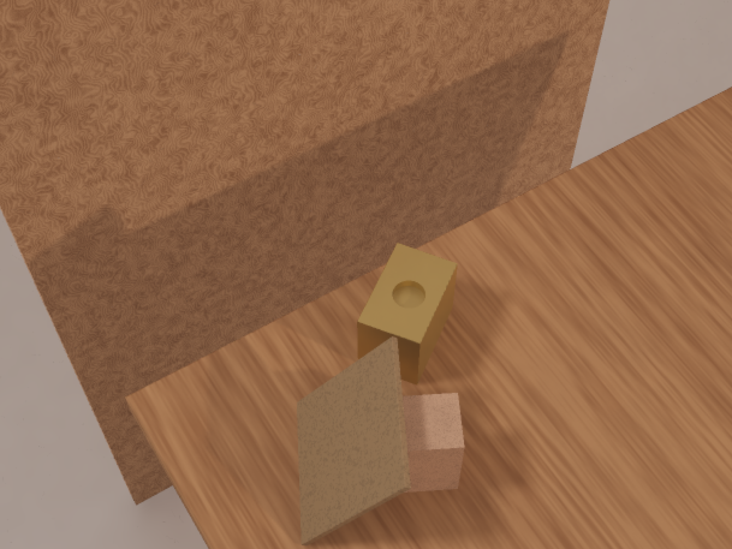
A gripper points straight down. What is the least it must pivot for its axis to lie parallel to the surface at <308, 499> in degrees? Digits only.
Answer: 39
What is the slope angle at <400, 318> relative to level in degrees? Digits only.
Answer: 0
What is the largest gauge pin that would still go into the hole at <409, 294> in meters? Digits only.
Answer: 0.03
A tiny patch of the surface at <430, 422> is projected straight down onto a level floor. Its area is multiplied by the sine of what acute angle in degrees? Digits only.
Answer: 90
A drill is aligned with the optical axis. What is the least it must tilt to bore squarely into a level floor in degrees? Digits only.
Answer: 34
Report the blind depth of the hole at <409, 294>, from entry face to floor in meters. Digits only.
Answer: 0.01
